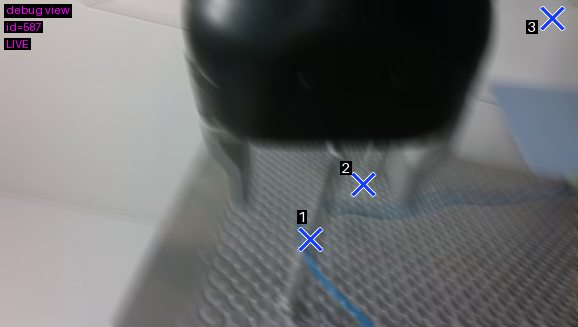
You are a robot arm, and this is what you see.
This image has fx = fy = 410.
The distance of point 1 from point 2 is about 29.8 centimeters.
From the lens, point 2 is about 60.5 centimeters away.
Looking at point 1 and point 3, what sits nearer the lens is point 1.
